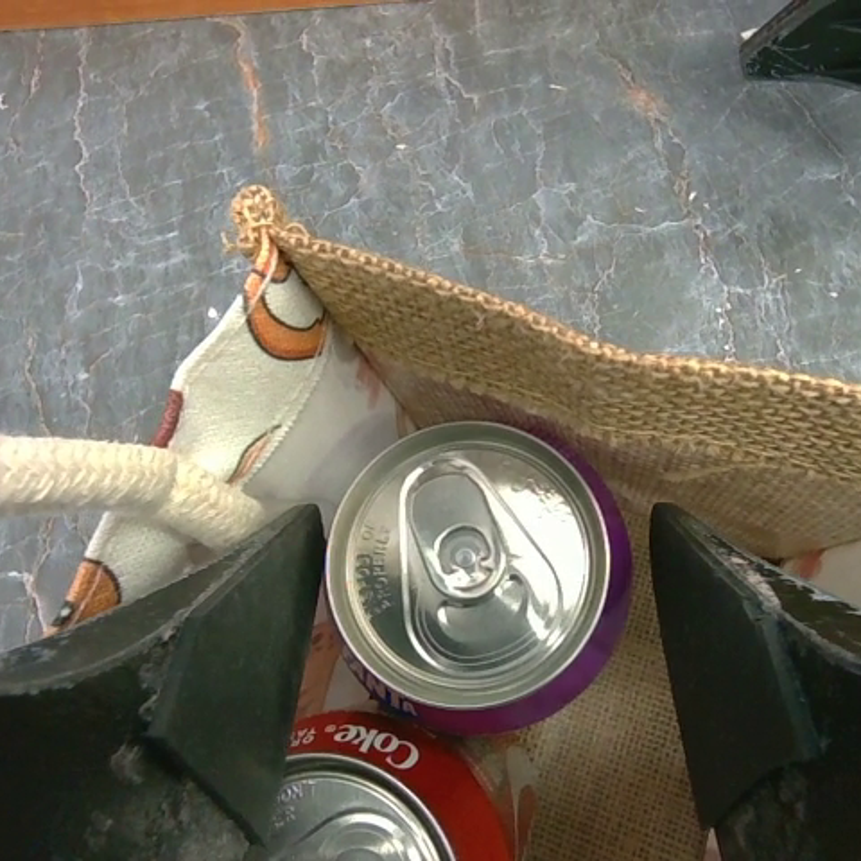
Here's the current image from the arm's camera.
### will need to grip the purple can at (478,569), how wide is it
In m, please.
Somewhere near 0.057 m.

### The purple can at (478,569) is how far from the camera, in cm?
I'd estimate 12.8 cm.

